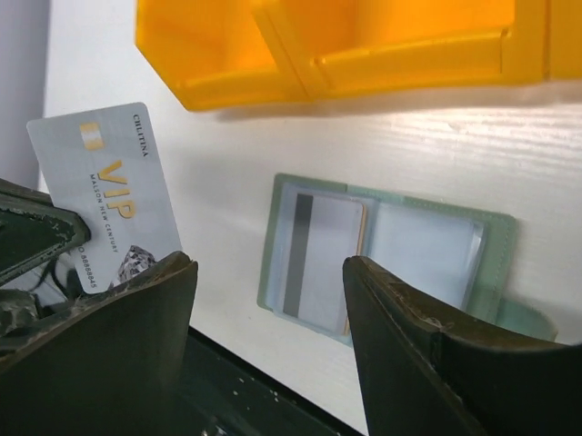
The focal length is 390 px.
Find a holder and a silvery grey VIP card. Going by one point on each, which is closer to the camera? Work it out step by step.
Holder: pixel (428, 242), depth ~ 22.4 cm
Silvery grey VIP card: pixel (110, 191), depth ~ 17.7 cm
Comparison: 17.7 < 22.4
Closer: silvery grey VIP card
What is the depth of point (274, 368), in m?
0.303
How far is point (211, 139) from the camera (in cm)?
34.0
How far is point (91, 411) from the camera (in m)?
0.069
